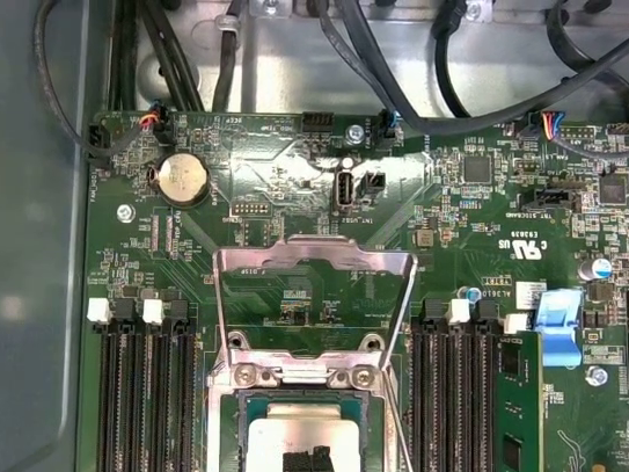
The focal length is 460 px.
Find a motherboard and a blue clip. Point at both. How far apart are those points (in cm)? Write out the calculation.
Motherboard: pixel (251, 310), depth: about 18.7 cm
Blue clip: pixel (557, 312), depth: about 18.3 cm
Difference in the image plane: about 12.3 cm
Depth difference = 18.7 - 18.3 = 0.4 cm
Distance = sqrt(difference in the image plane^2 + depth difference^2) = sqrt(12.3^2 + 0.4^2) = 12.3 cm
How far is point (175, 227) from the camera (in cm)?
18.9
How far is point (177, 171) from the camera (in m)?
0.185
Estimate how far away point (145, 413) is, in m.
0.182
